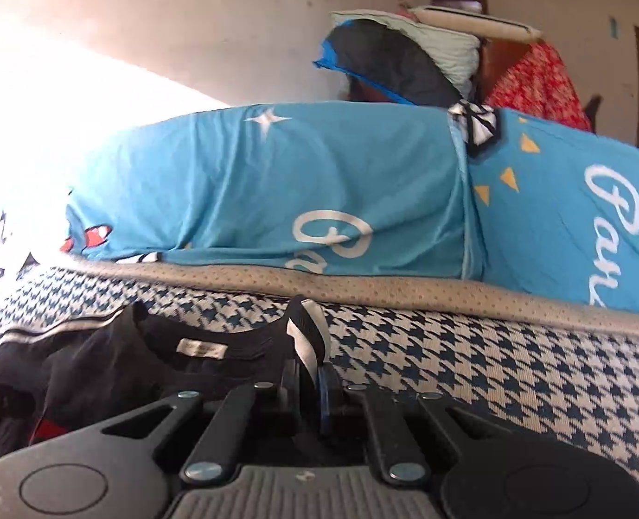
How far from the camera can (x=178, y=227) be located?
365mm

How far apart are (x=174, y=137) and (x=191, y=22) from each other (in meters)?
0.75

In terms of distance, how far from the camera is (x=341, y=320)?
0.28m

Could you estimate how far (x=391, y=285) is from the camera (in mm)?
295

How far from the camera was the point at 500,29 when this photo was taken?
31.67 inches

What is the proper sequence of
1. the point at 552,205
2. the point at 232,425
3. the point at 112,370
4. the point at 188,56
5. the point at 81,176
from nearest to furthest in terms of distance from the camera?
the point at 232,425 → the point at 112,370 → the point at 552,205 → the point at 81,176 → the point at 188,56

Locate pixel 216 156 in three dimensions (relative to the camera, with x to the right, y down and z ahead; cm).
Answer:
(-10.6, -10.9, 33.8)

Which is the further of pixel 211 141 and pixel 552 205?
pixel 211 141

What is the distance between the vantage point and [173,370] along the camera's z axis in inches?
8.26

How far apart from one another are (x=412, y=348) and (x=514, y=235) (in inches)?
5.68

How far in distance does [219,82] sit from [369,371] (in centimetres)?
102.5

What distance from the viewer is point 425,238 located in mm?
300

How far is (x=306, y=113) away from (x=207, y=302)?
20.5 cm

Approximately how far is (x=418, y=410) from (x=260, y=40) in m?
1.26

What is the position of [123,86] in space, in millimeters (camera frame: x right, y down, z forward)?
(-495, -459, 708)

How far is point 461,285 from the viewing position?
285 millimetres

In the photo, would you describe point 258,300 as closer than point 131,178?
Yes

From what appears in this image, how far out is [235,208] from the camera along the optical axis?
340mm

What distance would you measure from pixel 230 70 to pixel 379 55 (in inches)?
18.72

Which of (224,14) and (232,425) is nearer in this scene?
(232,425)

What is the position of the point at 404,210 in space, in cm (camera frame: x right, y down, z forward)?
(7.5, -4.5, 30.0)

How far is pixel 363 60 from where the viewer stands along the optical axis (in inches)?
38.16

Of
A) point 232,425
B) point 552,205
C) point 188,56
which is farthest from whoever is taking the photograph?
point 188,56
